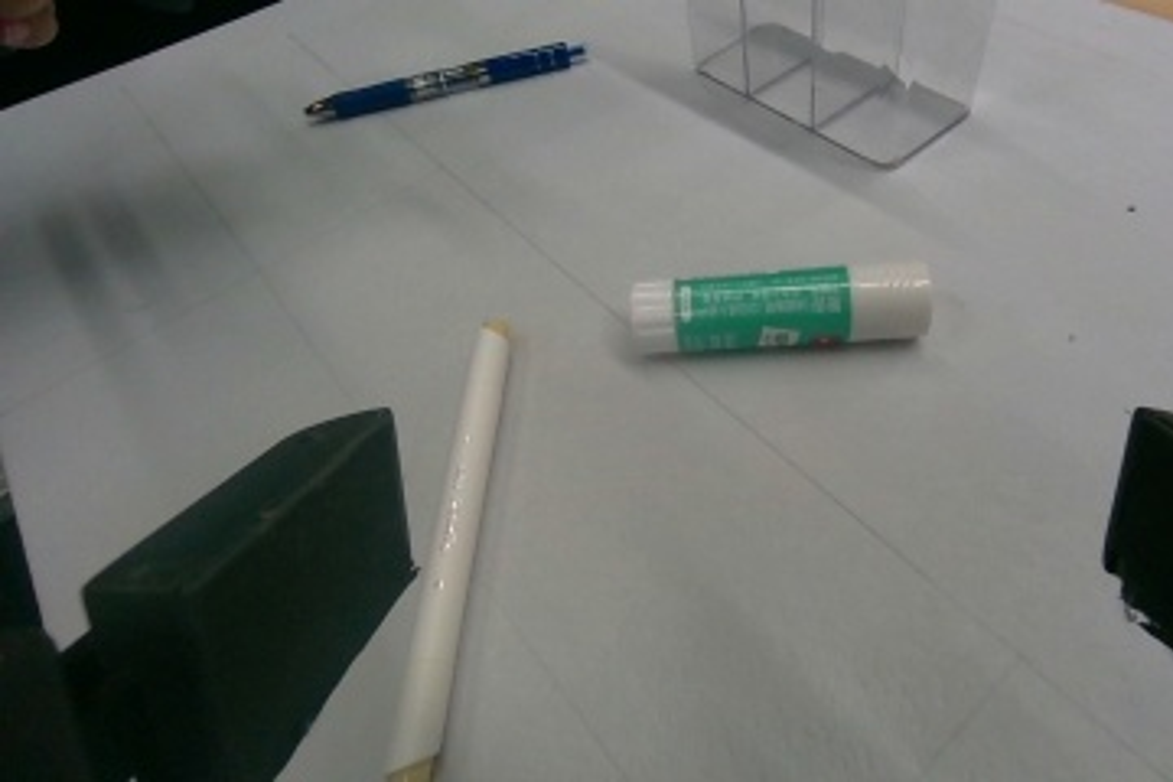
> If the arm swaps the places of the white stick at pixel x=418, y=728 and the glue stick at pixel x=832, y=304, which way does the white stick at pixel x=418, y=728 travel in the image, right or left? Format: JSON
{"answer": "right"}
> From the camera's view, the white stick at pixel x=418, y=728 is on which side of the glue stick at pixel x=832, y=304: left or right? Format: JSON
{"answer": "left"}
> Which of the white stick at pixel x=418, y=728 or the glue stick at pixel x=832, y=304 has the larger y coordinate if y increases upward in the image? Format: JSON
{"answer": "the glue stick"}
